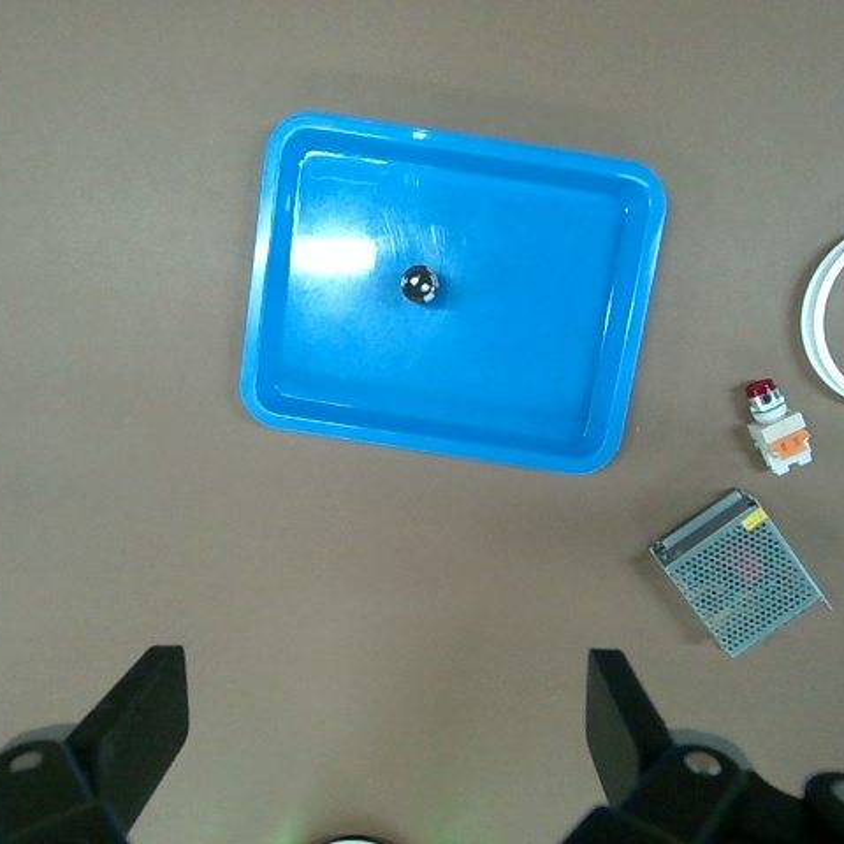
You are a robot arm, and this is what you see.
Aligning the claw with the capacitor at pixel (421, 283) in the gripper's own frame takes 0.003 m to the right and 0.146 m up.
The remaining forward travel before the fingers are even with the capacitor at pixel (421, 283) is 0.403 m.
